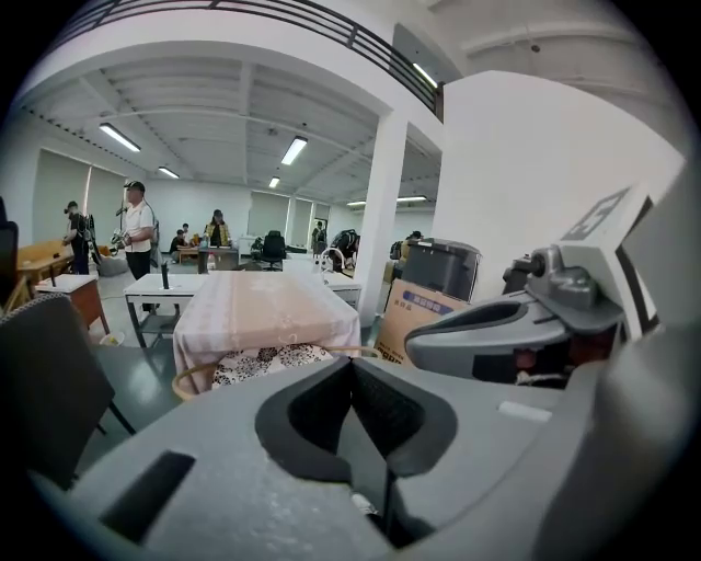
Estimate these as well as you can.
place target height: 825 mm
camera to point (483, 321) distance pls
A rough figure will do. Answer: about 11 cm
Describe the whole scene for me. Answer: A fisheye view of a large white room with a mezzanine railing above and strip lights on the ceiling. A gray gripper fills the foreground, with a cloth-covered table just beyond it. Several people are standing or sitting around desks farther back.
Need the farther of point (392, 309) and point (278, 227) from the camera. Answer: point (278, 227)
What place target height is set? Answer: The place target height is set to 825 mm.
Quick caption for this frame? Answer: A wrist-level fisheye shot of a gray gripper in front of a cloth-covered table, with people working in a big white room behind.
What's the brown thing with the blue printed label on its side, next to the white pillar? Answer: A cardboard box
